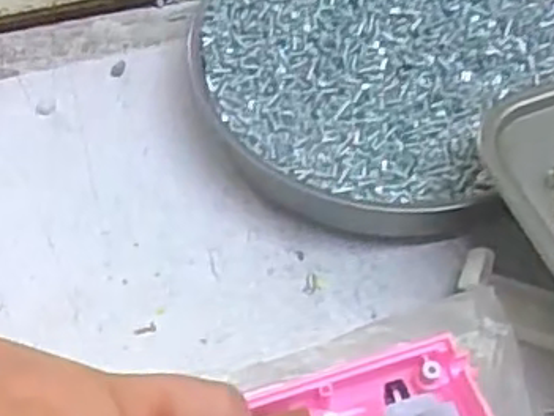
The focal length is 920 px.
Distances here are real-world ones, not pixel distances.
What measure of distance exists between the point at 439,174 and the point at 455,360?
3.04 inches

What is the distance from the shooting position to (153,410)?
18.5 centimetres

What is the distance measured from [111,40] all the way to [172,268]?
105 mm

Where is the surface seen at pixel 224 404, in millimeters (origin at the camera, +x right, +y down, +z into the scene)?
(-11, 40, 188)

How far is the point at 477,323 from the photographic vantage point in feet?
0.825

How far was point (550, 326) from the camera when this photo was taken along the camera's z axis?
0.283m

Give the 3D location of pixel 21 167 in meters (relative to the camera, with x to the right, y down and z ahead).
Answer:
(-0.091, -0.014, 0.323)

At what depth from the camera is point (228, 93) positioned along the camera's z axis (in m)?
0.313

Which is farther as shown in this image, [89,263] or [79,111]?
[79,111]

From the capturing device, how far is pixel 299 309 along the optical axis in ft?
0.962

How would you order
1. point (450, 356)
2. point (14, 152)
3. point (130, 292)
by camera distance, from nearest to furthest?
1. point (450, 356)
2. point (130, 292)
3. point (14, 152)

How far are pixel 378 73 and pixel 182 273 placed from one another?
0.097 m

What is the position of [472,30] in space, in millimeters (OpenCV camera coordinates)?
(68, -62, 326)

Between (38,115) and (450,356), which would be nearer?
(450,356)

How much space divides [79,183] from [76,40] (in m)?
0.068

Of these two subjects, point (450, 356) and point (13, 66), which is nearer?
point (450, 356)

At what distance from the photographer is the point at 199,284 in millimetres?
297

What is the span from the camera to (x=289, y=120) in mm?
313

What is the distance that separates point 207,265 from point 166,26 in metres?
0.108

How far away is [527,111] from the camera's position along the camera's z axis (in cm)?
27.9

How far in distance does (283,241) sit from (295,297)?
2.0cm

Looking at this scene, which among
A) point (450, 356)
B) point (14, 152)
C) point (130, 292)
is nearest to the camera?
point (450, 356)

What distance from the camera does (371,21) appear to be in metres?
0.333
